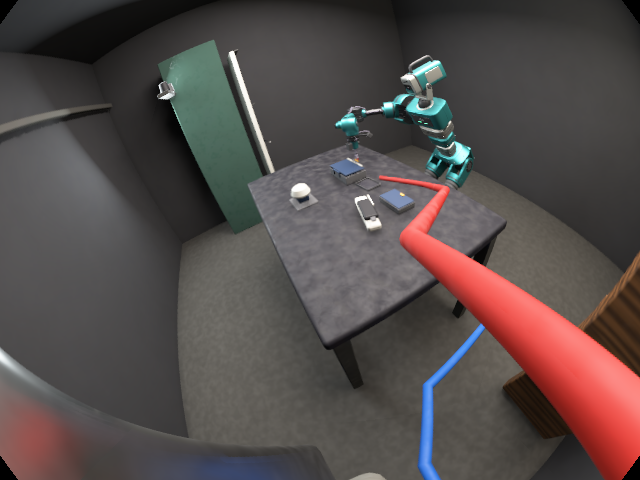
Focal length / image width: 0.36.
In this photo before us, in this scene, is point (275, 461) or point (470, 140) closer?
point (275, 461)

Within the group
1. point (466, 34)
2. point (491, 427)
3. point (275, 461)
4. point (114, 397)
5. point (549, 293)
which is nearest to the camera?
point (275, 461)

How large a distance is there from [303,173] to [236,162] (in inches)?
38.36

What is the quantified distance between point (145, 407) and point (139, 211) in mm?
1700

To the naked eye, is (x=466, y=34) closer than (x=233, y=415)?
No

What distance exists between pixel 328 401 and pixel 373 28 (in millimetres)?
3649

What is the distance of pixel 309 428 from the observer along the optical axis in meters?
0.933

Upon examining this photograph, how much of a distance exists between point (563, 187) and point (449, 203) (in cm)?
181.5

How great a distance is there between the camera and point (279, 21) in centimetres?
162.7

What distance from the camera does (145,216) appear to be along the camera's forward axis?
5.985 ft

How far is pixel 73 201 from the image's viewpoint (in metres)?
0.831

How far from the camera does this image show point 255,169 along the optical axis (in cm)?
211.4

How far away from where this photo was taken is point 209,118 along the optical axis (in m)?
1.665

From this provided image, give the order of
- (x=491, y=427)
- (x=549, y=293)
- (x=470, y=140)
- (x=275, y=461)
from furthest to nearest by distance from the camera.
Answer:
(x=470, y=140) > (x=549, y=293) > (x=491, y=427) > (x=275, y=461)

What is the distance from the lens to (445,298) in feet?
4.330

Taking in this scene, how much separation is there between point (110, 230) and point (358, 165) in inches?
68.20

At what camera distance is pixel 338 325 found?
1.969 ft

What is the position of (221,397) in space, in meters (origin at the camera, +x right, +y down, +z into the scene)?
(-0.614, 0.982, 1.126)

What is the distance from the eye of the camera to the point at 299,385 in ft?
3.723

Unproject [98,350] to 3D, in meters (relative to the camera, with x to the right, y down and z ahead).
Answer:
(-1.103, 0.550, 0.683)

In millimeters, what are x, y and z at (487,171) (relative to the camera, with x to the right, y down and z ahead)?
(1957, -800, 2144)

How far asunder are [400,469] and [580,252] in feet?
7.214
